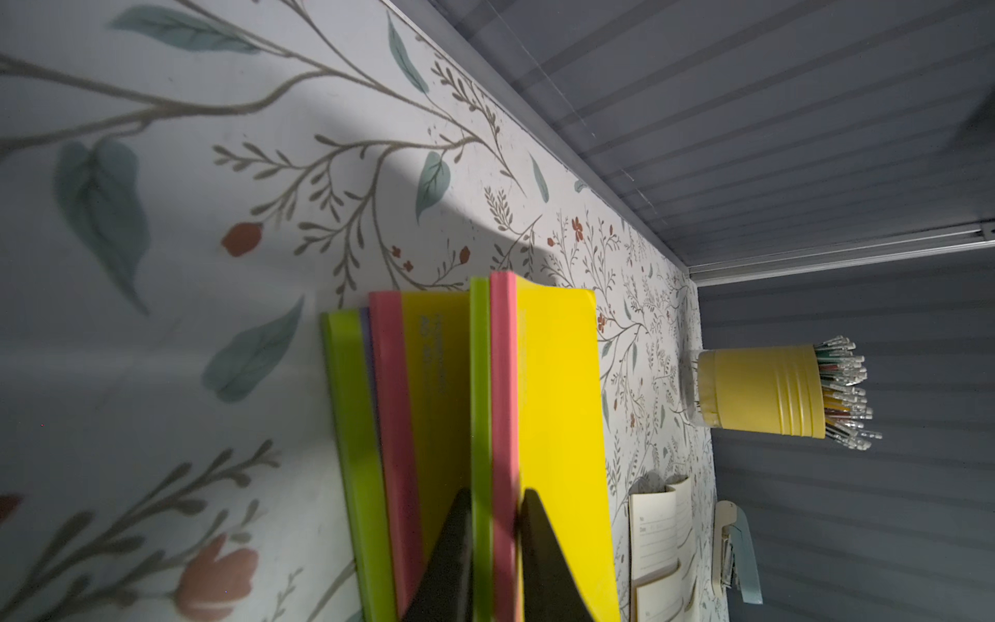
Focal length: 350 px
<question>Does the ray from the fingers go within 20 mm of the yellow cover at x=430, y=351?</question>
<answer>Nope.</answer>
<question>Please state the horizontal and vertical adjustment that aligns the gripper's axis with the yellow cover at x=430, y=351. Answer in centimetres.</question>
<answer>left 2.2; up 2.5</answer>
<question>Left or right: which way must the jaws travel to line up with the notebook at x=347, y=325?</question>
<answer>left</answer>
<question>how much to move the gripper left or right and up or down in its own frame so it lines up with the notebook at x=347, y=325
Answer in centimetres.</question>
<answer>left 4.5; up 3.7</answer>
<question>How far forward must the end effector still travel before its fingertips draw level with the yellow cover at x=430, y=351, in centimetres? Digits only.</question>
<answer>3.5</answer>
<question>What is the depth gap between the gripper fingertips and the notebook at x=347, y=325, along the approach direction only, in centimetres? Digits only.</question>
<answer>3.0</answer>
